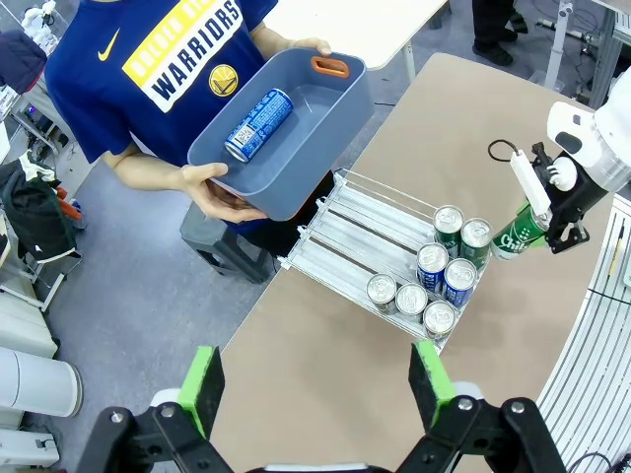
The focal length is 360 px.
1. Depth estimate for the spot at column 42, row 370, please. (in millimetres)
1541 millimetres
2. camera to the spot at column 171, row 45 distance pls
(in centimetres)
51.4 centimetres
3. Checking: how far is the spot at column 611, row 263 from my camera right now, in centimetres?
66.5 centimetres
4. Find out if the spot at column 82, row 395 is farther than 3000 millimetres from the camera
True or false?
false
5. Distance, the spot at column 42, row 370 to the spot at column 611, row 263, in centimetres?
260.3 centimetres
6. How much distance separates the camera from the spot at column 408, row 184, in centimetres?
76.2 centimetres
